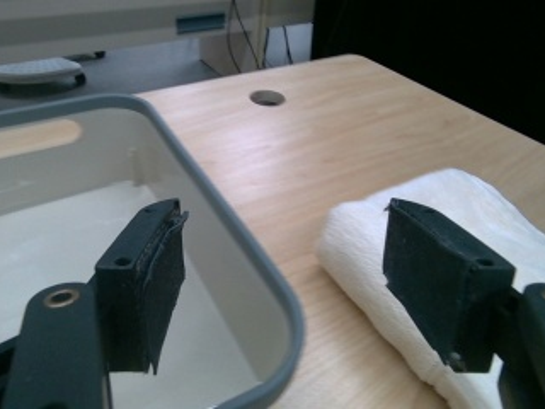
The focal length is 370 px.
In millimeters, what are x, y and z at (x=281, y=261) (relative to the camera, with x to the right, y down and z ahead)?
(7, 46, 298)

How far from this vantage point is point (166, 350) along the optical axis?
0.231 meters

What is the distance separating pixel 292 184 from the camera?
37.4 cm

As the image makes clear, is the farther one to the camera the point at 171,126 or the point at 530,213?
the point at 171,126

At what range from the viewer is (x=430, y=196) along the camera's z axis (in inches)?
11.74

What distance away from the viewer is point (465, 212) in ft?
0.980

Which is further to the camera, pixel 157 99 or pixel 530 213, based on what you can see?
pixel 157 99

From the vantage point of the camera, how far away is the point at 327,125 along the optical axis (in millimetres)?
471

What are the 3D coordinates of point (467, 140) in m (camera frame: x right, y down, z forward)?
(0.239, -0.079, 0.471)

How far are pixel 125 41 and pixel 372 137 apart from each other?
3.934 ft

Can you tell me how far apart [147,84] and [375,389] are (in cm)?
179.9

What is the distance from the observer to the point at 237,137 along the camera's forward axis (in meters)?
0.432

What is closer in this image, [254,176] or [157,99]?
[254,176]

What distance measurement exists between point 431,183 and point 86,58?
210.5 cm

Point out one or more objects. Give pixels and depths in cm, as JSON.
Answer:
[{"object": "bin", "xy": [259, 282], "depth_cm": 18.6}, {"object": "towel", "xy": [537, 236], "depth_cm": 29.1}]

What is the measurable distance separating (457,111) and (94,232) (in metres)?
0.491

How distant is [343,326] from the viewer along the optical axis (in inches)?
10.27

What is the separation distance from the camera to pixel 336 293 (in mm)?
281
